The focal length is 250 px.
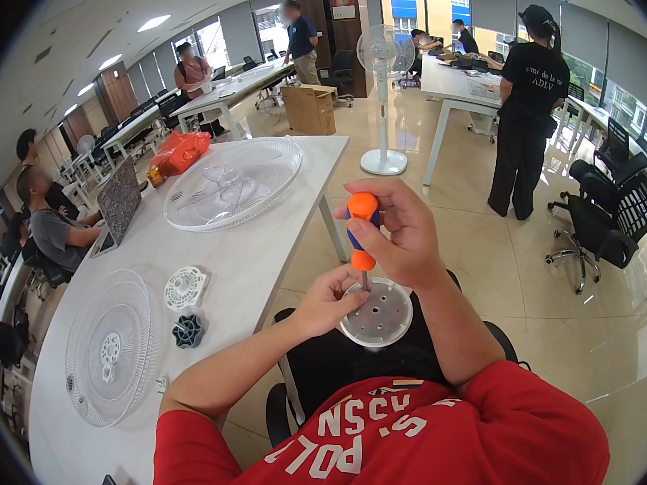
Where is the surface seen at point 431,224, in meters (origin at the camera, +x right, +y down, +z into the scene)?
(0.103, -0.018, 0.222)

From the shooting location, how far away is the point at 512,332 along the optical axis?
0.982 metres

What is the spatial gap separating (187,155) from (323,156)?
24.69 inches

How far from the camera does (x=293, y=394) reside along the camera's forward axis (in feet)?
1.681

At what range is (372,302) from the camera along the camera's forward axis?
1.156 ft

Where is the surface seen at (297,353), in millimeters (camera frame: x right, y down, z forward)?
(-68, 276, 573)

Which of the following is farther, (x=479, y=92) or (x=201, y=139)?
(x=479, y=92)

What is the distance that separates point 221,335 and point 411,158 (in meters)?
2.071

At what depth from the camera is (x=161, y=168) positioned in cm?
93.1

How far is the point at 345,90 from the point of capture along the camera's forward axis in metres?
3.719

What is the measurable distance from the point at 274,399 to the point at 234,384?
286 millimetres

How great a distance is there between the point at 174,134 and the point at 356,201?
1345 millimetres

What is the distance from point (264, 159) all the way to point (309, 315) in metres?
0.617

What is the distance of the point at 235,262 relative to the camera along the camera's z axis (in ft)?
1.800

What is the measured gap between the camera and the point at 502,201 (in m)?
1.475

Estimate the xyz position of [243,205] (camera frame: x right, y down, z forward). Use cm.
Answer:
(-22.1, -10.3, 65.8)

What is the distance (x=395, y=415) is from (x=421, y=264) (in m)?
0.210

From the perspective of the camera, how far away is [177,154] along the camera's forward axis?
920 millimetres

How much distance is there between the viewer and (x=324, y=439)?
0.249 meters
